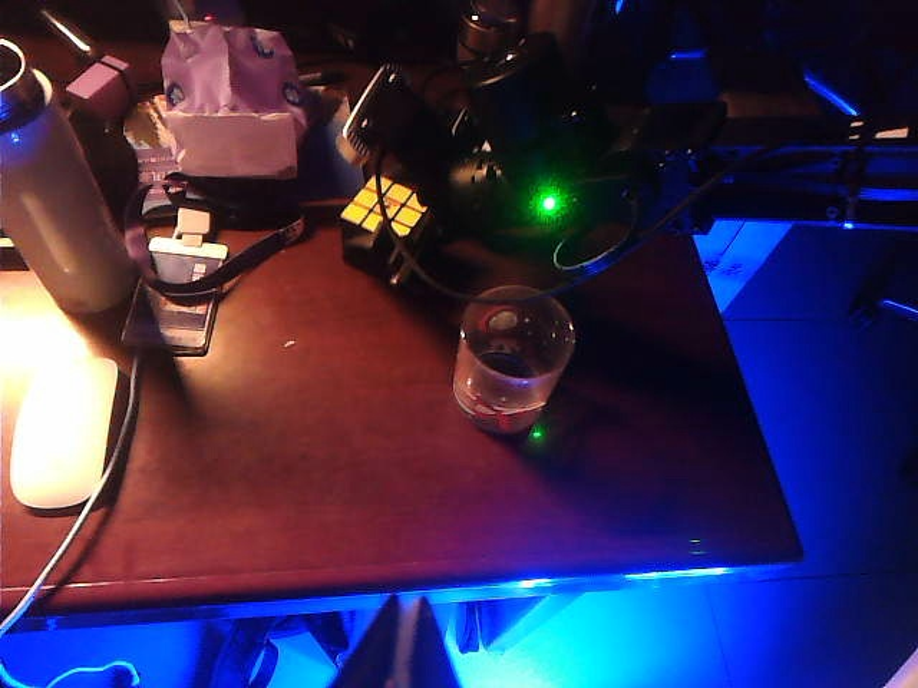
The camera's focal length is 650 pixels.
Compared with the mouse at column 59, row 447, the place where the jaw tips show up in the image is lower.
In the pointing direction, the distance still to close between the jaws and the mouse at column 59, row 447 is 286 mm.
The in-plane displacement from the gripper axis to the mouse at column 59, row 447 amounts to 272 mm to the left and 195 mm down.
